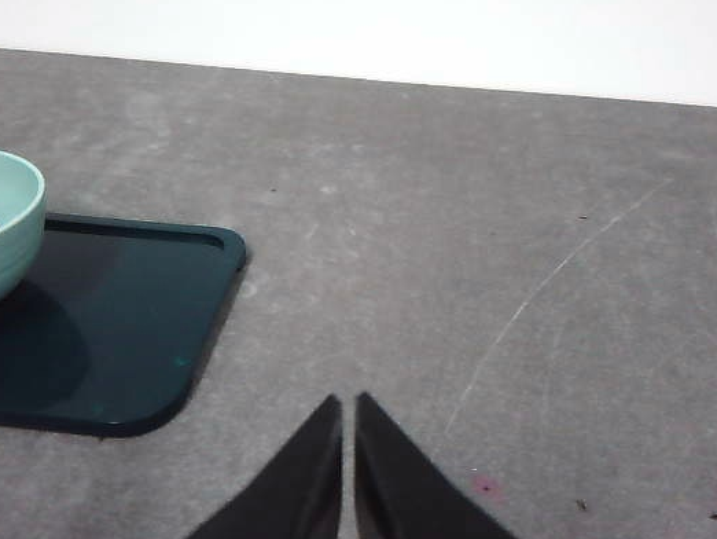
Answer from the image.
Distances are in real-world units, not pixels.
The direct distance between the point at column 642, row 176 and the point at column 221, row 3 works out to 44 cm.
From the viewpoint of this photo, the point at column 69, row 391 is 27 cm away.
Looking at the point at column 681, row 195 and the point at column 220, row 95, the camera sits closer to the point at column 681, row 195.
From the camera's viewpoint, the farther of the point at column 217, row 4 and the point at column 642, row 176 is the point at column 217, row 4.
